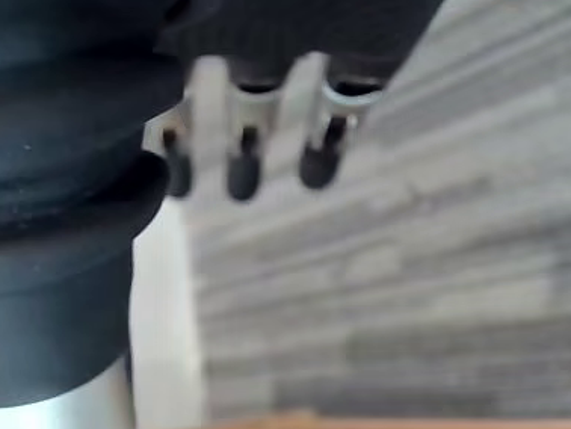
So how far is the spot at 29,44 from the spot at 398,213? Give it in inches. 24.7 in
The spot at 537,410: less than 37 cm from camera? No
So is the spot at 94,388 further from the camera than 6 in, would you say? No
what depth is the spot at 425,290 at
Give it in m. 0.599 m
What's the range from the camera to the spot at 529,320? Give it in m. 0.525 m
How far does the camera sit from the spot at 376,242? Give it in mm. 654 mm
